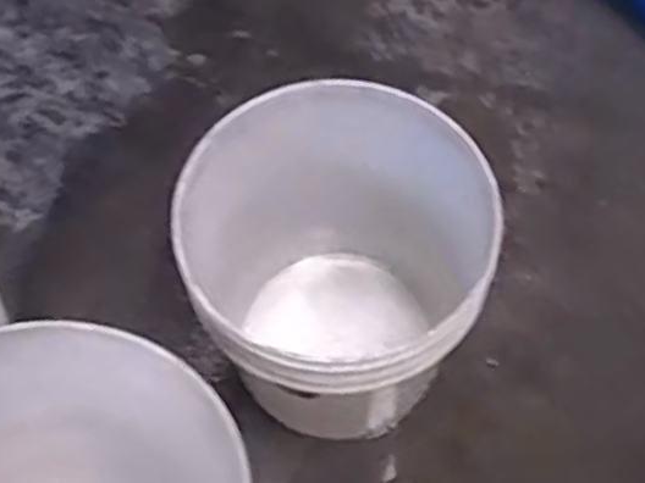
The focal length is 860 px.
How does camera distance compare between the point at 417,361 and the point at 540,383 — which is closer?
the point at 417,361

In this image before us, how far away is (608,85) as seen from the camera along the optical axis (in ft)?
4.720

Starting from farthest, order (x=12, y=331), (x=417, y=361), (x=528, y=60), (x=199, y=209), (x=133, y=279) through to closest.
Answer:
(x=528, y=60) > (x=133, y=279) > (x=199, y=209) > (x=417, y=361) > (x=12, y=331)

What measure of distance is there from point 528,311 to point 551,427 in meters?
0.164

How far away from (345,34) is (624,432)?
76.2 cm

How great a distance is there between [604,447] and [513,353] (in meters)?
0.168

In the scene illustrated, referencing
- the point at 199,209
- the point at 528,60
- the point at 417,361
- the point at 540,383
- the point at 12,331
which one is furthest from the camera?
the point at 528,60

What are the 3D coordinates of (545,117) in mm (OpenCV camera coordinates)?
(351, -195, 1342)

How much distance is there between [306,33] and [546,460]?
77.4 cm

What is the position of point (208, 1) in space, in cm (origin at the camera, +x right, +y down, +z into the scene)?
(-19.0, -39.9, 144.2)

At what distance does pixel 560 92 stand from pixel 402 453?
0.661 m

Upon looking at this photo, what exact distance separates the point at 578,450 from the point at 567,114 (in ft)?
1.863

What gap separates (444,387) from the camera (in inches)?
44.54

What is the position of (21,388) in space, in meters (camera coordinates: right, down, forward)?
(-0.272, 0.133, 0.790)

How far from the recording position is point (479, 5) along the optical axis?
1421 millimetres

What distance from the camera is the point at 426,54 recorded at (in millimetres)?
1376

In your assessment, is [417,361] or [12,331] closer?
[12,331]

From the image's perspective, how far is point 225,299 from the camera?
1.174 metres

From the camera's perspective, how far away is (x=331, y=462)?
108.4cm

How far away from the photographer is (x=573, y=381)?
1095 millimetres

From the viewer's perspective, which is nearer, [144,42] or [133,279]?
[133,279]

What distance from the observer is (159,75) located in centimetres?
141.3

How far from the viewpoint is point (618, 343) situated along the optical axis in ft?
3.611
